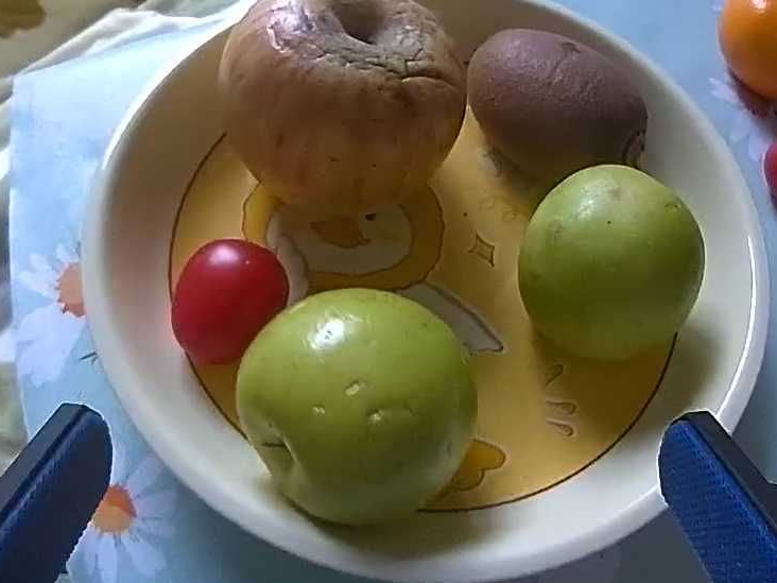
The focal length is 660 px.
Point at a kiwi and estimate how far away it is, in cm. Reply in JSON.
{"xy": [553, 102], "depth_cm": 19.6}
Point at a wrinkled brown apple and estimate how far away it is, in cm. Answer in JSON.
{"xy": [341, 91], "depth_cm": 15.7}
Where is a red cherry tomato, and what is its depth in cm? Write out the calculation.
Location: (229, 298)
Endpoints: (181, 348), (266, 248)
Size in pixels = √((266 − 181)² + (348 − 248)²) = 131 px
Physical size ≈ 3.5 cm
Distance = focal length × physical size / size in pixels = 660 × 3.5 / 131 = 17.6 cm
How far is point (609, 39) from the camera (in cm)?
22.0
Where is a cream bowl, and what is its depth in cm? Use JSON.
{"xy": [139, 171], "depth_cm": 18.7}
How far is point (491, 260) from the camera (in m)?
0.203
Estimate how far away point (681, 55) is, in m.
0.275
